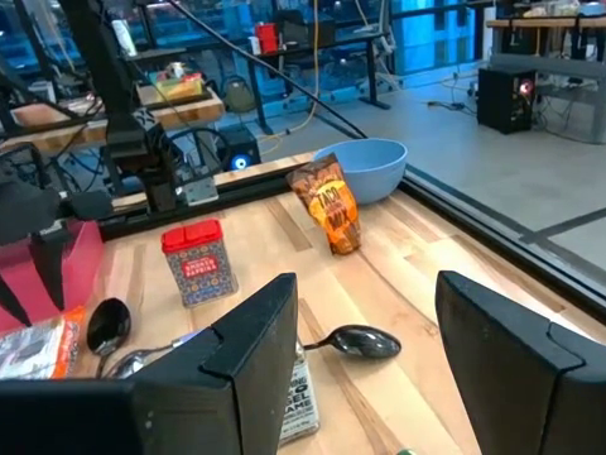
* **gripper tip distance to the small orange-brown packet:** 408 mm.
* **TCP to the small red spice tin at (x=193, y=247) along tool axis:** 311 mm.
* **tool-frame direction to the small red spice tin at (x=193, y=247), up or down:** Down.
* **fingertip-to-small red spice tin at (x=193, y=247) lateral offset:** Left by 165 mm.
